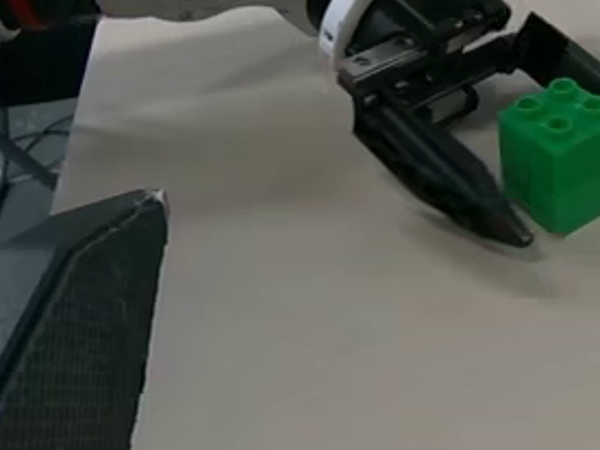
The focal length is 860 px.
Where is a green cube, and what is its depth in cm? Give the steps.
Pixel: (561, 140)
Endpoints: (563, 79), (563, 233)
Size in the image = 233 - 79 = 154 px
True size ≈ 5.3 cm
Distance = focal length · true size / size in the image = 860 · 5.3 / 154 = 29.6 cm
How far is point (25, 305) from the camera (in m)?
0.068
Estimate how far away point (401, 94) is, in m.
0.309
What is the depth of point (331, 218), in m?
0.313
